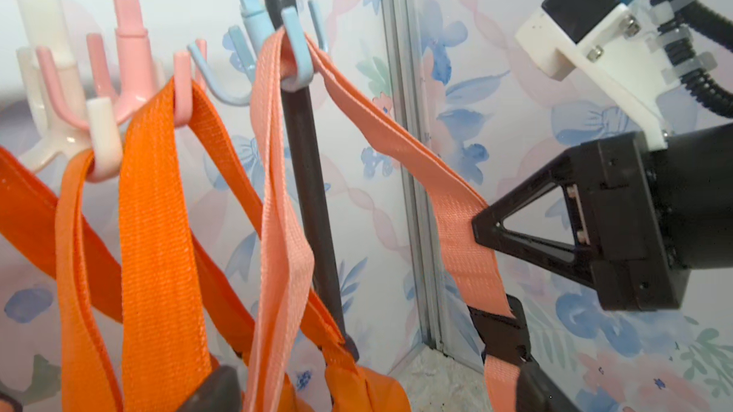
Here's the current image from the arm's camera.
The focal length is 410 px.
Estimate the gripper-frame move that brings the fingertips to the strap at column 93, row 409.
In the gripper frame, the offset from the fingertips to the strap at column 93, row 409 is 95 mm left, 46 mm down and 22 mm forward.
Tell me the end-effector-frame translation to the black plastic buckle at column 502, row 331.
You'd move 81 mm right, 131 mm down and 124 mm forward.
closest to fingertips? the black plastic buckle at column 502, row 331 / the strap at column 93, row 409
The closer one is the strap.
